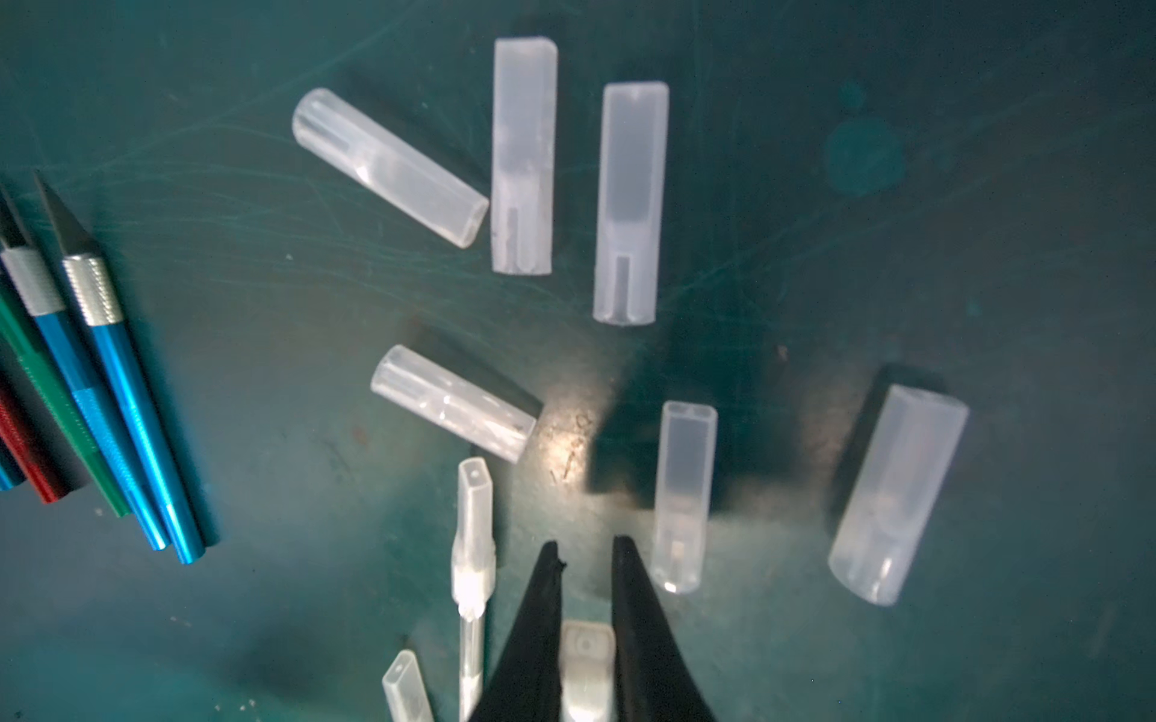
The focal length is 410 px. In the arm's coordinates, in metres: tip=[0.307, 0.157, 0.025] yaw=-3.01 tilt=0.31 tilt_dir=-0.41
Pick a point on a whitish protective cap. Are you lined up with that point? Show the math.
Whitish protective cap: pixel (586, 668)
Going straight down, the gripper lands at: (597, 519)
Gap right in the picture: about 0.006 m (as if seen from straight overhead; perspective puts the point's pixel left of the landing spot)
Gap up in the picture: about 0.001 m
Picture right, in the arm's axes = (cos(yaw), sin(yaw)) = (cos(-3.01), sin(-3.01)) = (-0.991, -0.131)
Picture up, in the arm's axes = (-sin(yaw), cos(yaw)) = (0.131, -0.991)
Move = gap right * picture right + gap up * picture up = 0.006 * (-0.991, -0.131) + 0.001 * (0.131, -0.991) = (-0.006, -0.002) m
New position = tip + move = (0.307, 0.157) + (-0.006, -0.002) = (0.301, 0.155) m
Length of the move = sqrt((-0.006)^2 + (-0.002)^2) = 0.006 m
Lined up (within 0.02 m)? 0.006 < 0.02, so yes
